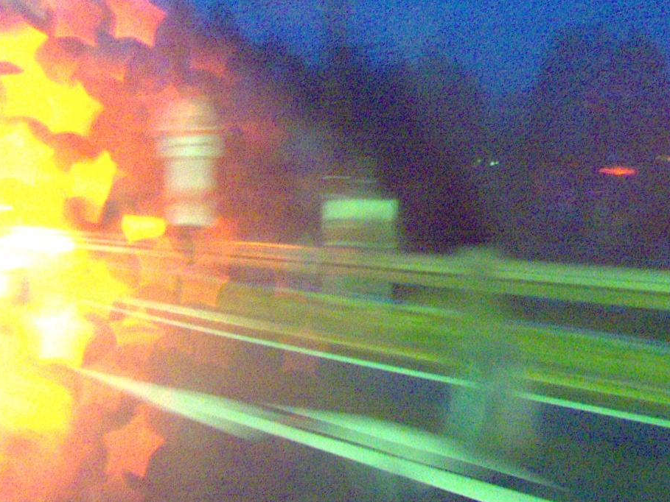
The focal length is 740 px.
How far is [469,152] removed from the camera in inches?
907

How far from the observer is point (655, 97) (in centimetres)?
1886

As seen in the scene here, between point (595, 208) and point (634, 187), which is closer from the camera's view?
point (634, 187)

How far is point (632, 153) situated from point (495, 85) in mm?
5895

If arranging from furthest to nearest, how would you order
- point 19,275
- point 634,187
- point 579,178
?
point 579,178
point 634,187
point 19,275

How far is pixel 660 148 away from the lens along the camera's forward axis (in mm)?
18710

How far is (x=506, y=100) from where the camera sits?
2275 centimetres

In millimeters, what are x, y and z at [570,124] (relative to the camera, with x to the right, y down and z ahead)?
(6799, -3528, 20707)

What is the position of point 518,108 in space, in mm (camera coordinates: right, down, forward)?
(5735, -4303, 22390)

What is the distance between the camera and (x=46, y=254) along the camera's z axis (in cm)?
750

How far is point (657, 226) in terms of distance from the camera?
762 inches

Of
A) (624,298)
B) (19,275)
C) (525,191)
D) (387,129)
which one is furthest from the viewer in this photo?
(387,129)

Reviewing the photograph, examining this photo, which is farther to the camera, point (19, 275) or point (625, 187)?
point (625, 187)

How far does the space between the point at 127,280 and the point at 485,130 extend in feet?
55.8

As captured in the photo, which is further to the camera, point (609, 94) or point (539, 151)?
point (539, 151)

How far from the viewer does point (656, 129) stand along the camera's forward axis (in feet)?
62.1

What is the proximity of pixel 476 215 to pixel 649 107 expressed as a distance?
6732 mm

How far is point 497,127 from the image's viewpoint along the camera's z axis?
75.9 ft

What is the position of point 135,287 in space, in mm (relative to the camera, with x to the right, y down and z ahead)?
(-2809, 482, 10625)

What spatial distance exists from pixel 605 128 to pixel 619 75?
142 cm

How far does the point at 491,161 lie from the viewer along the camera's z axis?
22933 millimetres

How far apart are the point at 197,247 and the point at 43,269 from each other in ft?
7.72

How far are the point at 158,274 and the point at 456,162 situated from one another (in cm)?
1553
